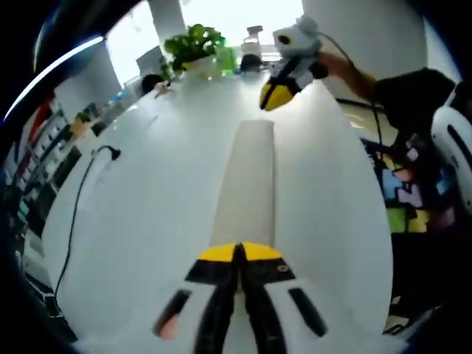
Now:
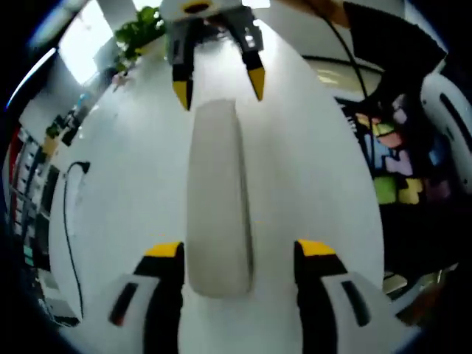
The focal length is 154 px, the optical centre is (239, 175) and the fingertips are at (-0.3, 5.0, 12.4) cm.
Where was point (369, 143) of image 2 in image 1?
[384, 176]
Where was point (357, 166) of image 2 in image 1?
[373, 201]
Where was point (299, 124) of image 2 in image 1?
[326, 154]
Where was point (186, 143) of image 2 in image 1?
[222, 154]
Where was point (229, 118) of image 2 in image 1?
[269, 136]
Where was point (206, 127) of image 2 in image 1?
[247, 140]
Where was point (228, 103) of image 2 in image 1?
[268, 124]
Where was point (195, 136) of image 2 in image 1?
[235, 146]
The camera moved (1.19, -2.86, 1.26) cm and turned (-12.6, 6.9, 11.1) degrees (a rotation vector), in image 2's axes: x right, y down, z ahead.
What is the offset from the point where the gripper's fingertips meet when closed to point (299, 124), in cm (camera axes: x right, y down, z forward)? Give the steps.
In image 1: (326, 154)
Lens distortion: noticeable, but triangulation still works here
With the camera's turn undone = (326, 154) rotated by (12.6, -6.9, -11.1) degrees = (299, 105)
Parallax in y = 105 - 124 = -19 px
Pixels from centre = 105 - 175 = -70 px
Depth = (focal length * move down - pixels from centre * move ahead) / parallax = (154 * (-2.86) - (-70) * 1.26) / (-19) = (-440.44 - (-88.2)) / (-19) = -352.24 / (-19) = 18.5 cm
Right of the camera ~ 7.8 cm
Down from the camera ~ -6.7 cm
Offset = (right, down, depth) - fingertips = (7.8, -6.7, 18.5) - (-0.3, 5.0, 12.4) = (8.1, -11.7, 6.1) cm
If I closed now, would that point be between the fingertips? no
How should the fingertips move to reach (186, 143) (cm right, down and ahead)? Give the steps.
In image 1: (222, 154)
Lens distortion: too large to triangulate
Depth by eye ~ 21.2 cm
Right of the camera ~ -7.8 cm
Down from the camera ~ -4.7 cm
Offset = (right, down, depth) - fingertips = (-7.8, -4.7, 21.2) - (-0.3, 5.0, 12.4) = (-7.5, -9.7, 8.8) cm
If I closed now, would that point be between the fingertips? no
